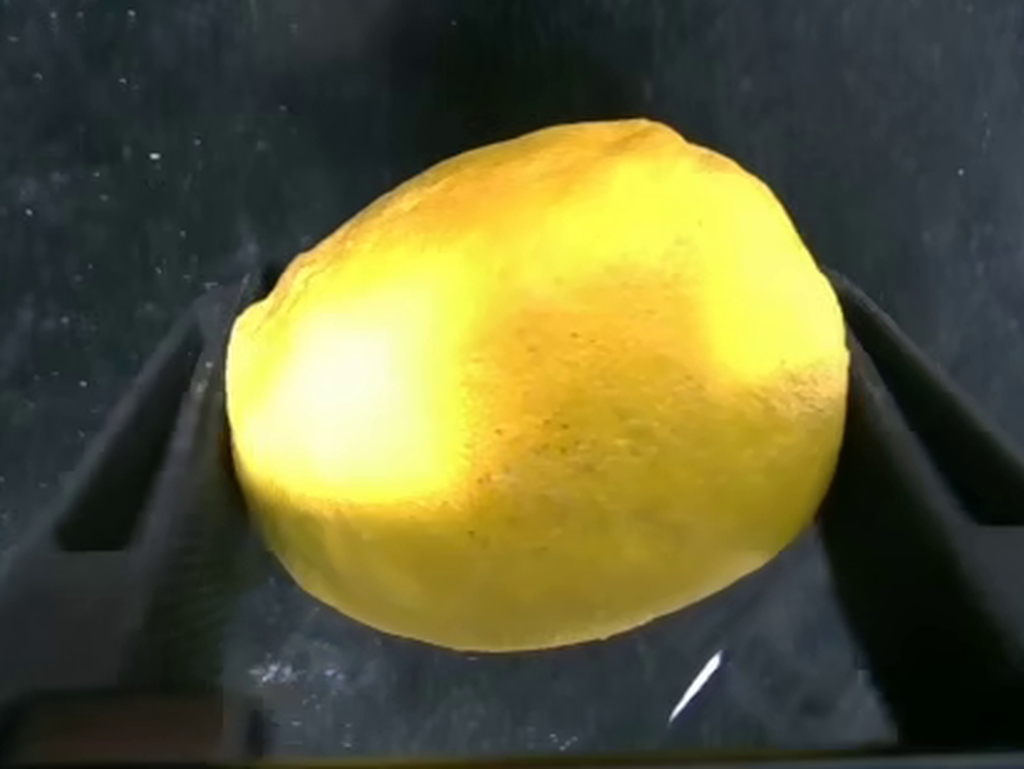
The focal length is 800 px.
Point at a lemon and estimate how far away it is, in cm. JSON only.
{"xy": [536, 375], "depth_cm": 7.5}
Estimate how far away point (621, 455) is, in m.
0.076
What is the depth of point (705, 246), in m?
0.079
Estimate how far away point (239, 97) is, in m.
0.118
